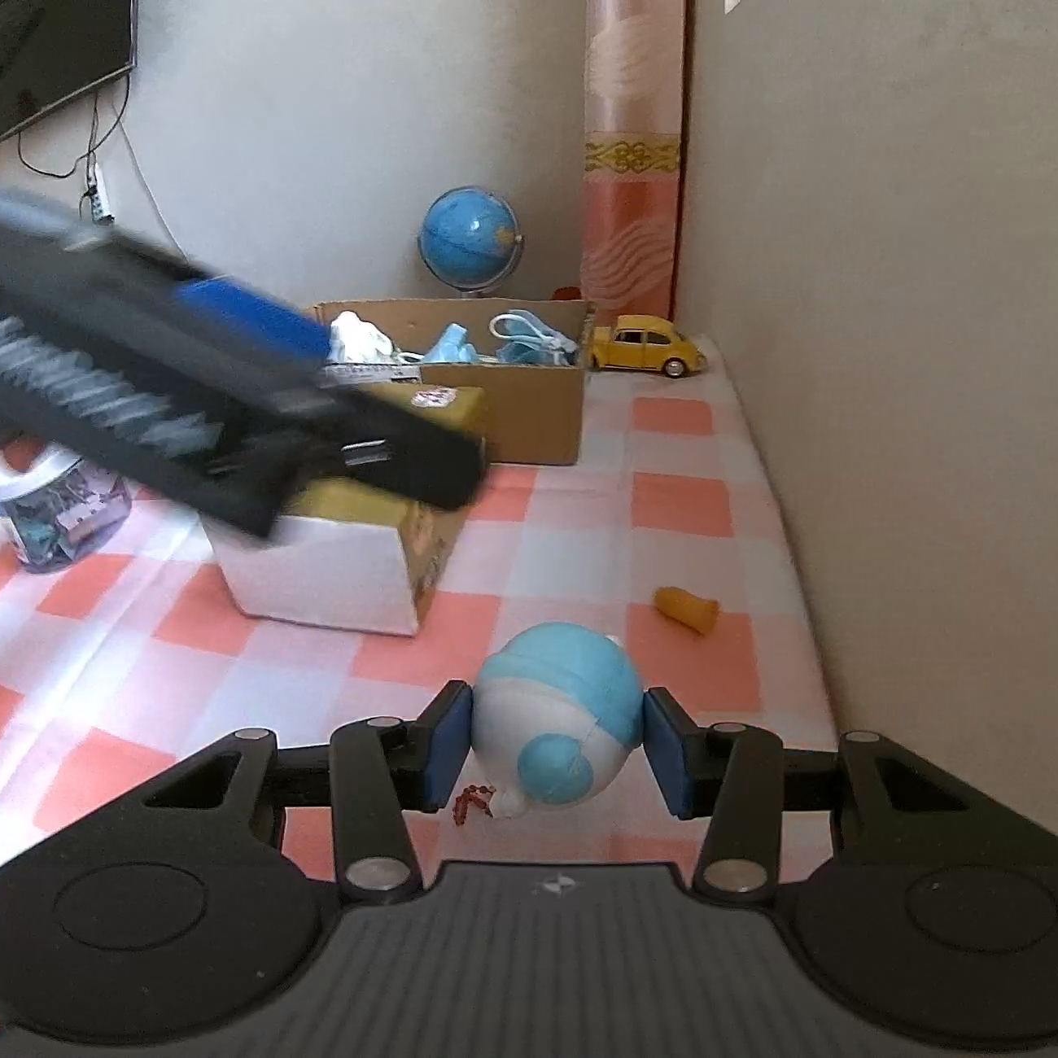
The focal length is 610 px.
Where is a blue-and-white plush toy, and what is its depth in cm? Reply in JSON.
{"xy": [559, 692], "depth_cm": 12.5}
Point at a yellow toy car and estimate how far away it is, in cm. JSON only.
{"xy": [645, 347], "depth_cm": 47.1}
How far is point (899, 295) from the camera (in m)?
0.189
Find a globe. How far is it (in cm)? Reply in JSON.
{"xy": [469, 237], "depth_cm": 102.9}
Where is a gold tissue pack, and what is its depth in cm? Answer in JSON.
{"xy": [352, 561], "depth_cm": 22.6}
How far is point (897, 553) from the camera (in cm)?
19.5
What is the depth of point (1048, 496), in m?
0.112
